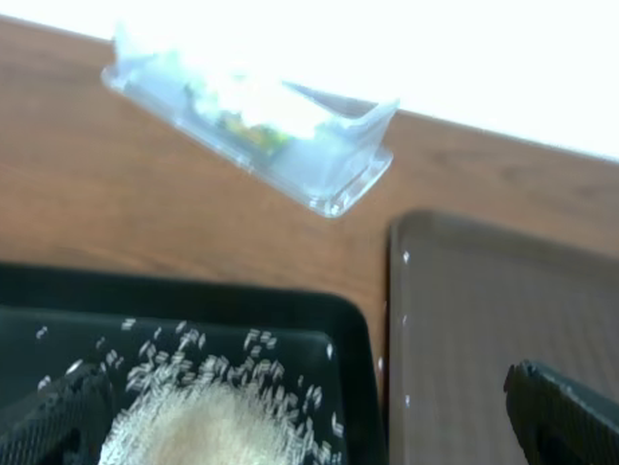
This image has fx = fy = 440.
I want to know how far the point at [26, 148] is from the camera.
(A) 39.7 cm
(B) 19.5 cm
(A)
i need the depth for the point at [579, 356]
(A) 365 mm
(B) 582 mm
(A)
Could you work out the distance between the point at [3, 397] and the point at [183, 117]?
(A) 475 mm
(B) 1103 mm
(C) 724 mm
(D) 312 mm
(D)
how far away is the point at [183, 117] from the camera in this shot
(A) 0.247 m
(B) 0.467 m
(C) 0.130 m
(B)
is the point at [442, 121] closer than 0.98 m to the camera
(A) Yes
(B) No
(A)
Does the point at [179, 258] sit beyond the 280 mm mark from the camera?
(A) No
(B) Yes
(B)
